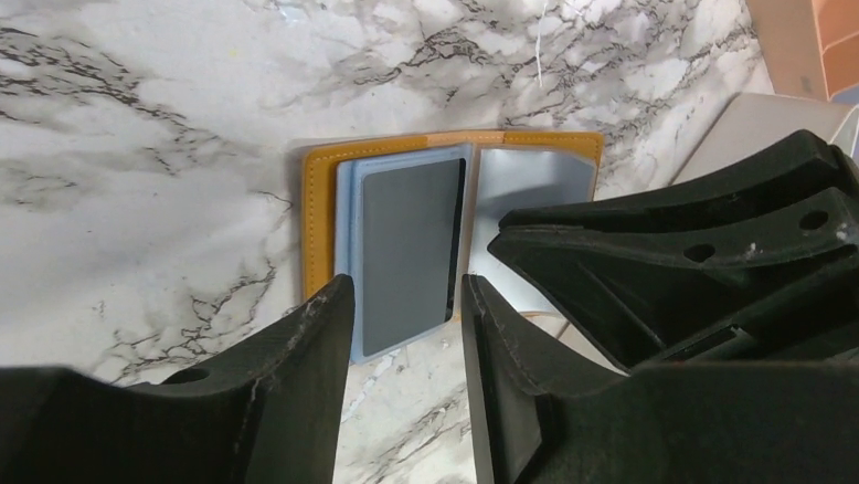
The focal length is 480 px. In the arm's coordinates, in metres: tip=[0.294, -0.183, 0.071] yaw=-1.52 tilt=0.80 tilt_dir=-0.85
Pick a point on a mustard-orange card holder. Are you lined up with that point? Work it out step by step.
Mustard-orange card holder: at (316, 219)
Where the gripper would land, going straight down: (332, 233)
Offset right in the picture ~ -0.005 m
Offset up in the picture ~ 0.006 m
Picture right, in the arm's axes = (cos(yaw), sin(yaw)) = (cos(-1.52), sin(-1.52)) = (0.051, -0.999)
Picture up, in the arm's axes = (-sin(yaw), cos(yaw)) = (0.999, 0.051)
Move = offset right * picture right + offset up * picture up = -0.005 * (0.051, -0.999) + 0.006 * (0.999, 0.051) = (0.006, 0.005) m
Goal = tip + move = (0.294, -0.183) + (0.006, 0.005) = (0.300, -0.178) m
Length of the move = sqrt(0.006**2 + 0.005**2) = 0.008 m
Lined up (within 0.02 m)? 0.008 < 0.02, so yes
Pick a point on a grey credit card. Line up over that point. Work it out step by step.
Grey credit card: at (402, 246)
Where the gripper would land, going straight down: (332, 233)
Offset right in the picture ~ 0.032 m
Offset up in the picture ~ -0.015 m
Picture right, in the arm's axes = (cos(yaw), sin(yaw)) = (cos(-1.52), sin(-1.52)) = (0.051, -0.999)
Picture up, in the arm's axes = (-sin(yaw), cos(yaw)) = (0.999, 0.051)
Move = offset right * picture right + offset up * picture up = 0.032 * (0.051, -0.999) + (-0.015) * (0.999, 0.051) = (-0.013, -0.033) m
Goal = tip + move = (0.294, -0.183) + (-0.013, -0.033) = (0.281, -0.216) m
Length of the move = sqrt((-0.013)**2 + (-0.033)**2) = 0.035 m
Lined up to begin with (within 0.02 m)? 0.035 >= 0.02, so no
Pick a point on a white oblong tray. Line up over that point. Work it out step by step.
White oblong tray: at (777, 118)
Where the gripper would land, going straight down: (332, 233)
Offset right in the picture ~ 0.355 m
Offset up in the picture ~ 0.009 m
Picture right, in the arm's axes = (cos(yaw), sin(yaw)) = (cos(-1.52), sin(-1.52)) = (0.051, -0.999)
Picture up, in the arm's axes = (-sin(yaw), cos(yaw)) = (0.999, 0.051)
Move = offset right * picture right + offset up * picture up = 0.355 * (0.051, -0.999) + 0.009 * (0.999, 0.051) = (0.027, -0.354) m
Goal = tip + move = (0.294, -0.183) + (0.027, -0.354) = (0.321, -0.537) m
Length of the move = sqrt(0.027**2 + (-0.354)**2) = 0.355 m
Lined up to begin with (within 0.02 m)? 0.355 >= 0.02, so no
